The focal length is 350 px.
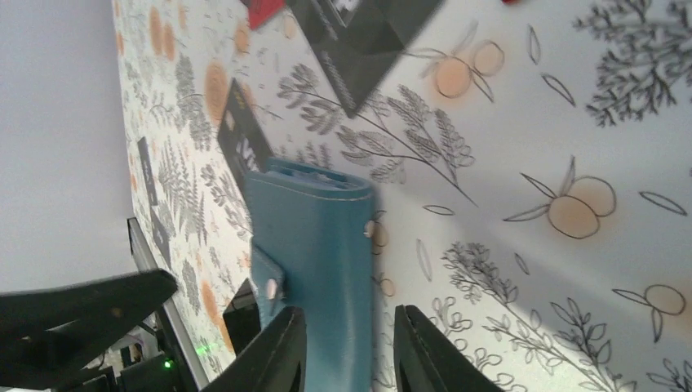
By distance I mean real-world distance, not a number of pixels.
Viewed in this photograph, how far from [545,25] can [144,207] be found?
0.55m

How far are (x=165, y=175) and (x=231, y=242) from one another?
0.570ft

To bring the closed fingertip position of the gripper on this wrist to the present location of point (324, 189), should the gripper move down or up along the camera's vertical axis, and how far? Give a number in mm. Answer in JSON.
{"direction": "up", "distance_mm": 37}

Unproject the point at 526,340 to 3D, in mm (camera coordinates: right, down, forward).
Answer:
(48, 38, 93)

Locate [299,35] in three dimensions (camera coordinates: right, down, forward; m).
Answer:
(-0.021, -0.069, 0.148)

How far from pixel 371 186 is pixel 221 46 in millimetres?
147

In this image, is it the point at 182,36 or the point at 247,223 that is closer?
the point at 247,223

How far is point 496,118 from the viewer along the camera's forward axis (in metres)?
0.09

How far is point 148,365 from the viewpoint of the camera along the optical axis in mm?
440

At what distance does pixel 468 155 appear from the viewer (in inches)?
3.83

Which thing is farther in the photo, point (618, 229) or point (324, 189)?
point (324, 189)

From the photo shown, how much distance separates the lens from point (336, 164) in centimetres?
14.3

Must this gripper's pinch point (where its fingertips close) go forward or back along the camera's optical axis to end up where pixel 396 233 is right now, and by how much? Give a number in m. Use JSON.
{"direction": "forward", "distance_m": 0.029}

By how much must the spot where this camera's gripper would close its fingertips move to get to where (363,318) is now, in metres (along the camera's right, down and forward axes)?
(0.004, 0.011, 0.035)

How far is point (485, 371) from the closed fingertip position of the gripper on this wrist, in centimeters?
4.5

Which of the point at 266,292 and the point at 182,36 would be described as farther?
the point at 182,36

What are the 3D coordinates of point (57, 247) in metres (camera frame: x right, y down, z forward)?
(-0.491, 0.082, 0.586)

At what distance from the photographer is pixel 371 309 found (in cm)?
13.8

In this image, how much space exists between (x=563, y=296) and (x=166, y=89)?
33.9 cm

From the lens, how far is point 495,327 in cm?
10.0

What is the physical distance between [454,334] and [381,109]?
0.08 meters

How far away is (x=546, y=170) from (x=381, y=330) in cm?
8.8

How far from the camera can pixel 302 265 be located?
0.14 metres

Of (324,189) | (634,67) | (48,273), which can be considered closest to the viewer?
(634,67)

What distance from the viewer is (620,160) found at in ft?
0.23

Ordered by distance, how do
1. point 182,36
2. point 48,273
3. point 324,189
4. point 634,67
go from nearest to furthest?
point 634,67 < point 324,189 < point 182,36 < point 48,273

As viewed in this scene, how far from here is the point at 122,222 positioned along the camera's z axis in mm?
635
